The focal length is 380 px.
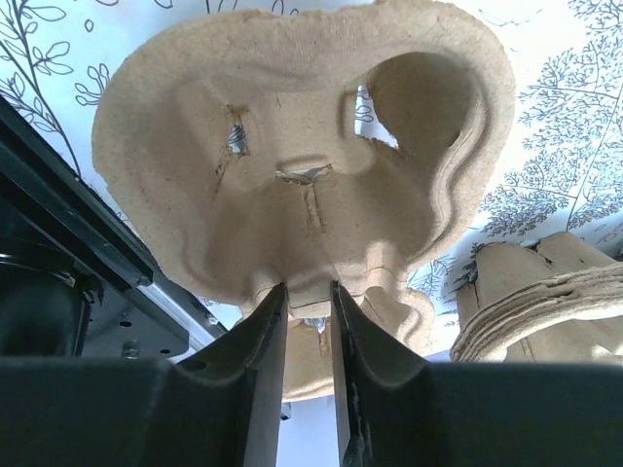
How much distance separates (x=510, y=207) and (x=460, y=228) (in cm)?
10.2

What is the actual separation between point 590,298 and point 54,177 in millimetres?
226

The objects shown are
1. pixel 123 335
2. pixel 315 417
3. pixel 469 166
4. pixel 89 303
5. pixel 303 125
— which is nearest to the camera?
pixel 469 166

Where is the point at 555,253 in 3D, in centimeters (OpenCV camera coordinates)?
(13.7, 0.9, 21.4)

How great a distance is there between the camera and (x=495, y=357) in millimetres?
190

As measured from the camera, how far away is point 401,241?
0.138 meters

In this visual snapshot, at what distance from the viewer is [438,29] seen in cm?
7.1

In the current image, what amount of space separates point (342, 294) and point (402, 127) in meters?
0.055

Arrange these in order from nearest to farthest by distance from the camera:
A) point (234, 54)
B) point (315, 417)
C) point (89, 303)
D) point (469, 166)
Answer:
1. point (234, 54)
2. point (469, 166)
3. point (89, 303)
4. point (315, 417)

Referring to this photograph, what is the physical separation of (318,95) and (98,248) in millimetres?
120

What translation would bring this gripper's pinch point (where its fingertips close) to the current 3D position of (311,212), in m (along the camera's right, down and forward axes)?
(0.001, -0.029, 0.002)

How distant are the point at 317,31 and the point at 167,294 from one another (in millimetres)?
173

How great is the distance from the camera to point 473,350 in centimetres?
19.7

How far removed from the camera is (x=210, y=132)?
12.2 centimetres

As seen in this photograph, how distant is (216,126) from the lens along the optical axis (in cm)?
12.5

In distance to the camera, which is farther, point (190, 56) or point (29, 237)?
point (29, 237)

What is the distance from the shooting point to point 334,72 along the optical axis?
79 mm

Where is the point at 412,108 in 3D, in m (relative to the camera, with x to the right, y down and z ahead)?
(0.029, -0.037, 0.108)

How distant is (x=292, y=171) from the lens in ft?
0.496

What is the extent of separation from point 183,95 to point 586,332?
10.25 inches

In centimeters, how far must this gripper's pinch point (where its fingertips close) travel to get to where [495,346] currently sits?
10.2

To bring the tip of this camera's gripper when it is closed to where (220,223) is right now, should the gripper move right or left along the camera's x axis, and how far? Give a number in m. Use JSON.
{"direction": "left", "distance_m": 0.032}

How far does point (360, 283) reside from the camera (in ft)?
0.493

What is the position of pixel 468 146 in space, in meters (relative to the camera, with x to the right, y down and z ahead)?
(0.039, -0.023, 0.094)

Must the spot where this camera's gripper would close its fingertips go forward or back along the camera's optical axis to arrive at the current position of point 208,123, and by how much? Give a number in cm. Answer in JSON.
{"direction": "back", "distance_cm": 3.0}

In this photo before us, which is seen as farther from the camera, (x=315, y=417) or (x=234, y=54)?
(x=315, y=417)

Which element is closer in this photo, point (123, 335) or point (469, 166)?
point (469, 166)
